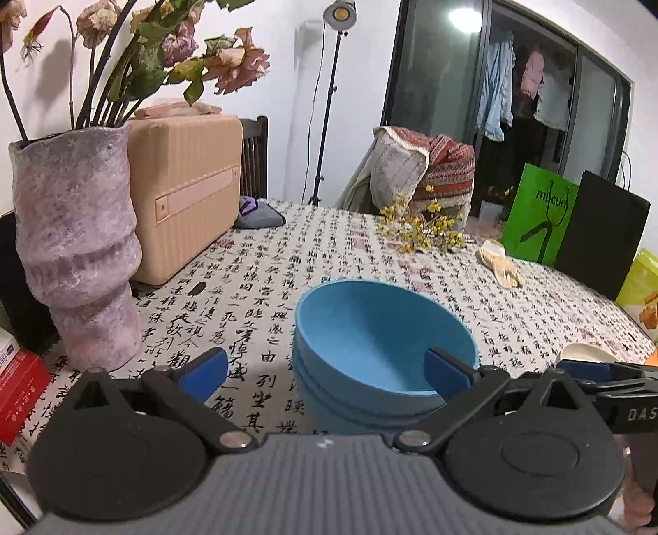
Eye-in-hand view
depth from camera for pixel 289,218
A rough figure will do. ~76 cm
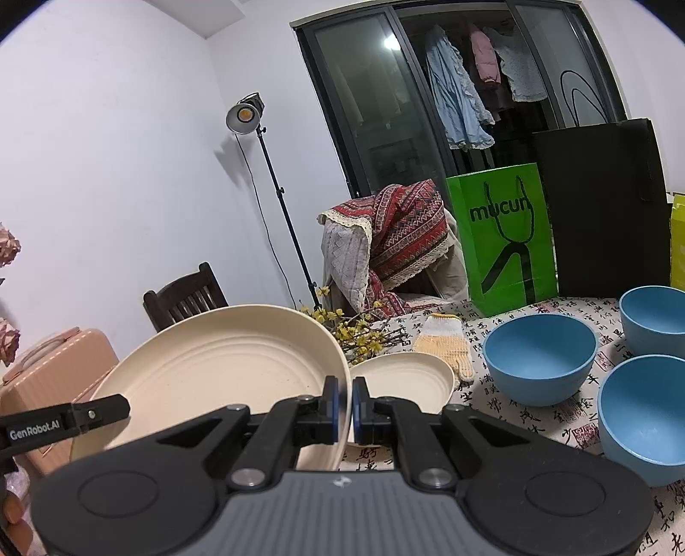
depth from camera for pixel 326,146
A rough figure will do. ~182 cm
